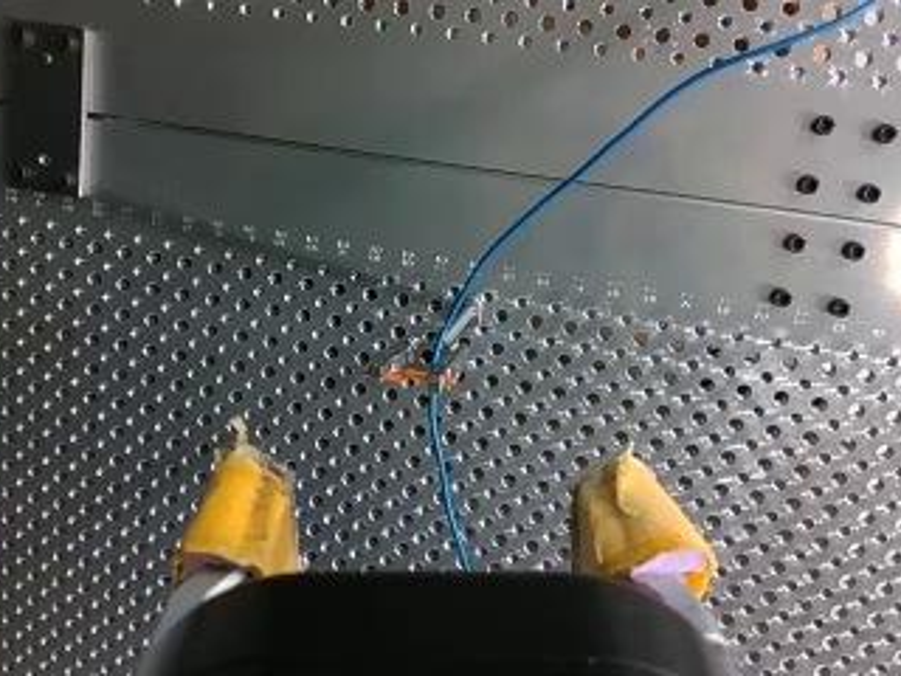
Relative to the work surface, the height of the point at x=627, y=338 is 0 cm.
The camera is 49 cm above the work surface.
